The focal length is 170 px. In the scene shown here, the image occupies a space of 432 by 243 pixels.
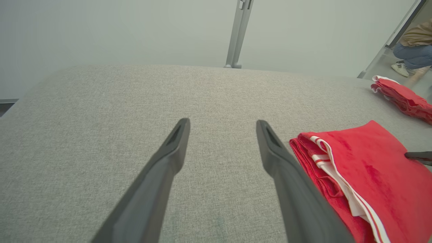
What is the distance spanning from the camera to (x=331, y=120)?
319 mm

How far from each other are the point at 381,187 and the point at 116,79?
0.465m

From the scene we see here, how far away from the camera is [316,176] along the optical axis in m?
0.215

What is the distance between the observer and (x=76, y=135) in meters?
0.219

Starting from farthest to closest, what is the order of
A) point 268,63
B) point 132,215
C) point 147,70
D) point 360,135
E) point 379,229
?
1. point 268,63
2. point 147,70
3. point 360,135
4. point 379,229
5. point 132,215

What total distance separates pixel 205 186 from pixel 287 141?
150mm

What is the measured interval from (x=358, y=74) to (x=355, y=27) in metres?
0.357

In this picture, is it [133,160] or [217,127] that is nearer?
[133,160]

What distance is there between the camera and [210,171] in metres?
0.208

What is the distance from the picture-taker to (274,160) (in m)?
0.076

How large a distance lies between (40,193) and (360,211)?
1.177ft

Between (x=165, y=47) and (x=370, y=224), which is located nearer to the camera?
(x=370, y=224)

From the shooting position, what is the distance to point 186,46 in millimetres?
644

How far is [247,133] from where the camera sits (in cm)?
26.1

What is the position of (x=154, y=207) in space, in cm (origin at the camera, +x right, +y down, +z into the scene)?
(-2.3, 3.4, 6.2)

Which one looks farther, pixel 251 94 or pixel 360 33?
pixel 360 33

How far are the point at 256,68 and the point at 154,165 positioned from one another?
2.657 ft

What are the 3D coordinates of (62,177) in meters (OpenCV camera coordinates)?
(-0.171, 0.069, 0.178)

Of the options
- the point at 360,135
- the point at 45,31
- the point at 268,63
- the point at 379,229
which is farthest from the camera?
the point at 268,63

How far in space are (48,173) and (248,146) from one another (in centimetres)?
25.0

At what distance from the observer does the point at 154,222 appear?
61 mm

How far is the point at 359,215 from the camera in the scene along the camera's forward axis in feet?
0.603

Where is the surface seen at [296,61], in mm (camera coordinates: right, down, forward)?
(421, -278, 831)
